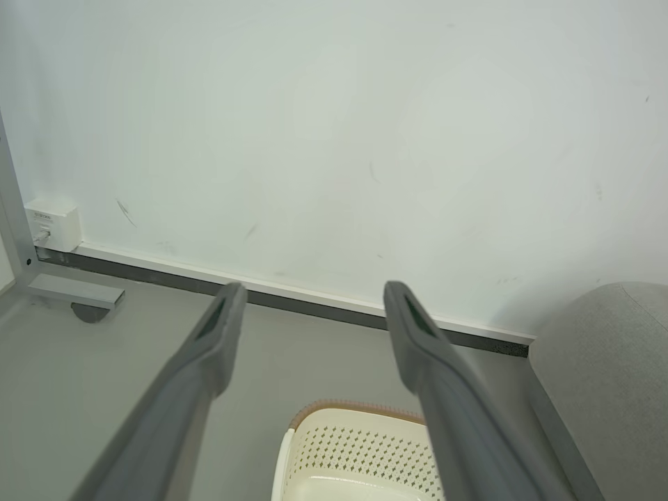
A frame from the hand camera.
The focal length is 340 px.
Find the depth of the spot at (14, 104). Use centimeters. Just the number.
56.0
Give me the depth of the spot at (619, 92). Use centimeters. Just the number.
58.3
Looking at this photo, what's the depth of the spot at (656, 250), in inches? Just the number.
29.1
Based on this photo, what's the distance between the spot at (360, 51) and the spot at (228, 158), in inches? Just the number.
11.3
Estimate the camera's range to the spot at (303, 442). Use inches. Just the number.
18.3
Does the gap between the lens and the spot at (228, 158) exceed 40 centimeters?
Yes
